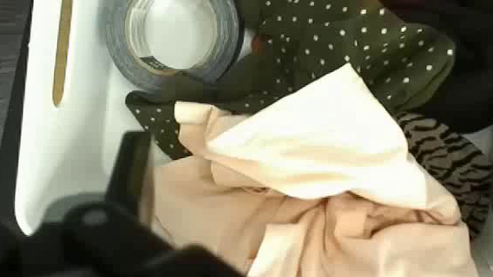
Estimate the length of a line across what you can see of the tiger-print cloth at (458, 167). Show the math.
Physical size ≈ 9.6 cm
Endpoints: (421, 115), (489, 210)
Size in the image = √((489 - 421)² + (210 - 115)²) = 117 px
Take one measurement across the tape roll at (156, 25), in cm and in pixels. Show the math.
Physical size ≈ 11.9 cm
Endpoints: (105, 35), (237, 12)
Size in the image = √((237 - 105)² + (35 - 12)²) = 134 px
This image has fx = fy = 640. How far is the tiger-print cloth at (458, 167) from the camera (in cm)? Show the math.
Depth = focal length · physical size / size in the image = 640 · 9.6 / 117 = 52.5 cm
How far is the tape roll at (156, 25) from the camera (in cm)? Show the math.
Depth = focal length · physical size / size in the image = 640 · 11.9 / 134 = 56.8 cm
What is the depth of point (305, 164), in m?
0.480
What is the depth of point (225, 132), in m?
0.508
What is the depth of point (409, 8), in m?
0.509
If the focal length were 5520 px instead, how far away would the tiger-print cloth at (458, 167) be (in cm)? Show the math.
Depth = focal length · physical size / size in the image = 5520 · 9.6 / 117 = 452.9 cm
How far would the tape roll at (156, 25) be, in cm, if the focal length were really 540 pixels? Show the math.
Depth = focal length · physical size / size in the image = 540 · 11.9 / 134 = 48.0 cm
